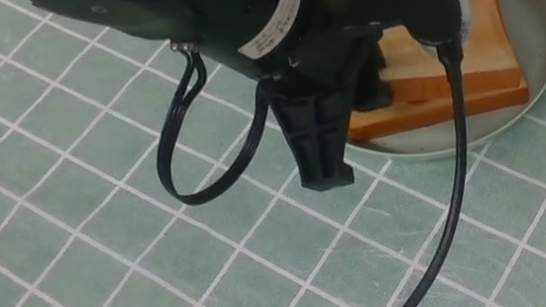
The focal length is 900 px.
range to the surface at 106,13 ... 33.6cm
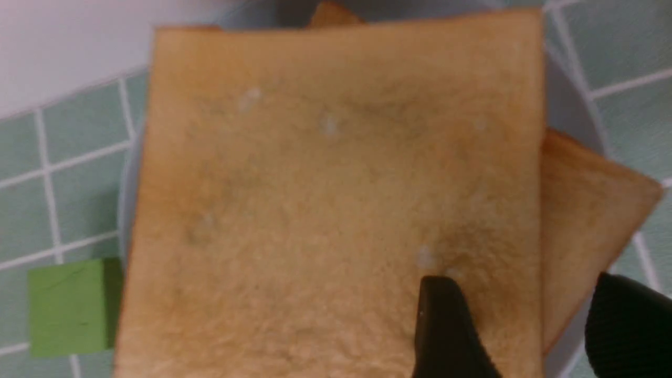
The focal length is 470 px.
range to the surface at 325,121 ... 14.2cm
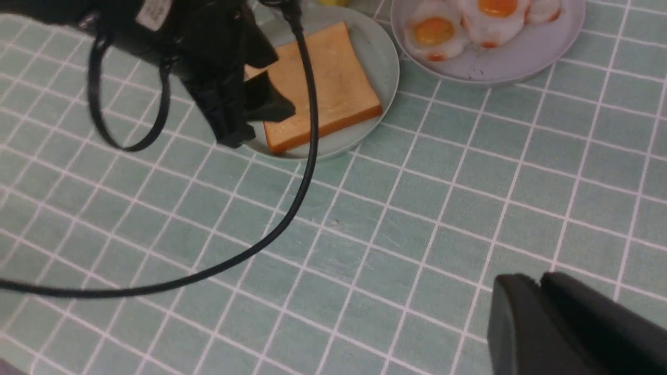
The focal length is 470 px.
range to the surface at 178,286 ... 43.6cm
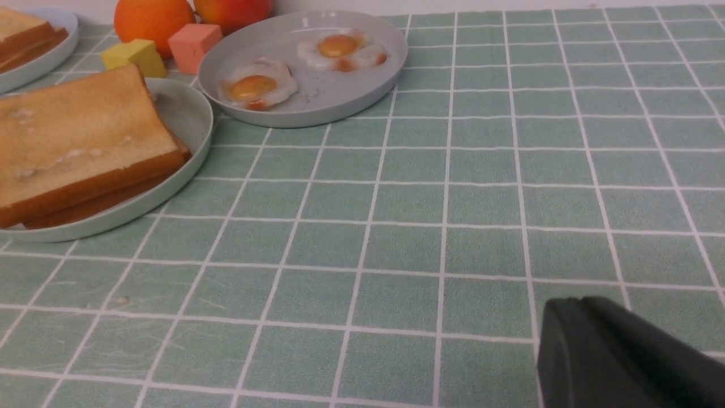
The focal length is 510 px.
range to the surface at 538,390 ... 23.7cm
